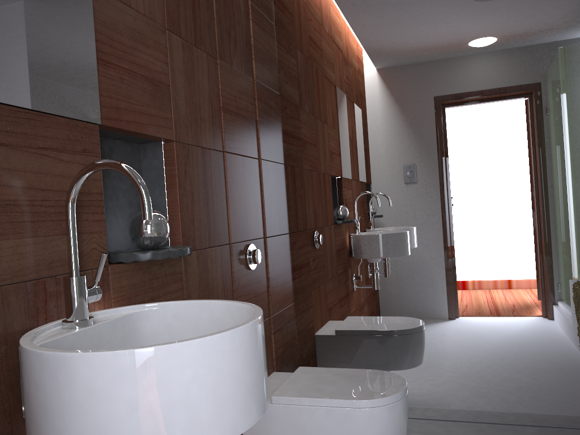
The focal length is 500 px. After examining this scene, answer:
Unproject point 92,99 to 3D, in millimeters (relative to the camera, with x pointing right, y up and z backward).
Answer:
(-434, 260, -1105)

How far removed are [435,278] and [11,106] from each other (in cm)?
170

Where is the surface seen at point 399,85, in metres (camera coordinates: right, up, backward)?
(0.46, 0.56, -2.13)

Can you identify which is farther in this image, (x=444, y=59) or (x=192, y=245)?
(x=444, y=59)

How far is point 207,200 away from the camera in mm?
1592

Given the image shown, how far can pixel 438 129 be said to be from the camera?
82.1 inches

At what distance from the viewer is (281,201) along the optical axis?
223 cm

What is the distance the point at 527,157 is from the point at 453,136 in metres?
0.30

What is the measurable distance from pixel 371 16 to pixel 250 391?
5.95 feet

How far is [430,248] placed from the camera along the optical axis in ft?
6.92

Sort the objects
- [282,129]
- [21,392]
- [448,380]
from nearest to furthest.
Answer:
[21,392], [448,380], [282,129]

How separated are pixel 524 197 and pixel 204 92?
130 centimetres

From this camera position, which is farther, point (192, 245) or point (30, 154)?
point (192, 245)

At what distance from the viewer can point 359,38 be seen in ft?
7.15

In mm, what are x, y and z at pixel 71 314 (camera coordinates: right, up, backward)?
(-410, -182, -941)

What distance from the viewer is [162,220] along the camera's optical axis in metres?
1.24

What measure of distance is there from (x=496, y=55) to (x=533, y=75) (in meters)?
0.16

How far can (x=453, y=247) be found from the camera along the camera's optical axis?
2.08 meters

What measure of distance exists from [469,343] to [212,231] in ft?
3.90

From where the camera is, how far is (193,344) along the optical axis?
738 mm

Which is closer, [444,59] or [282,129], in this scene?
[444,59]

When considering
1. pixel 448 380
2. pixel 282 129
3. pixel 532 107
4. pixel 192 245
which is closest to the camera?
pixel 192 245

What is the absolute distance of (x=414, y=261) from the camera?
2133 millimetres
